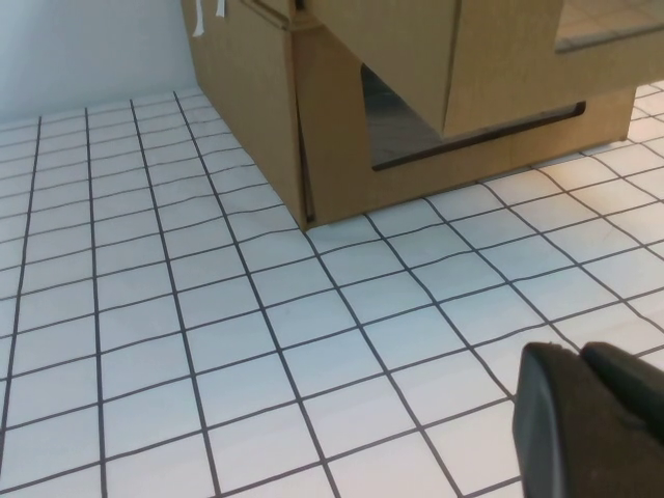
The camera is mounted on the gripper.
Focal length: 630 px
Prompt: Depth to the surface at (596, 389), please. In meters, please. Tell me briefly.
Response: The distance from the camera to the surface at (596, 389) is 0.097 m.

Prompt: Depth to the surface at (261, 56), please. In meters, please. Tell me briefly.
Response: The distance from the camera to the surface at (261, 56) is 0.359 m.

Prompt: Depth to the surface at (270, 395), please. In meters, please. Tell me briefly.
Response: The distance from the camera to the surface at (270, 395) is 0.274 m.

Prompt: Depth to the surface at (464, 142), please. In meters, please. Tell me briefly.
Response: The distance from the camera to the surface at (464, 142) is 0.395 m.

Prompt: Depth to the surface at (605, 205), please. In meters, please. Tell me briefly.
Response: The distance from the camera to the surface at (605, 205) is 0.376 m.

Prompt: Depth to the surface at (278, 368), please. In meters, please. Tell me briefly.
Response: The distance from the camera to the surface at (278, 368) is 0.288 m.

Prompt: dist the surface at (605, 205) to the surface at (278, 368)? In meters, please. Tell me briefly.
Response: Measured in 3D, the distance from the surface at (605, 205) to the surface at (278, 368) is 0.221 m.

Prompt: Guess how far the surface at (526, 57) is from the lens. In meters, please. Tell me briefly.
Response: The distance between the lens and the surface at (526, 57) is 0.199 m.

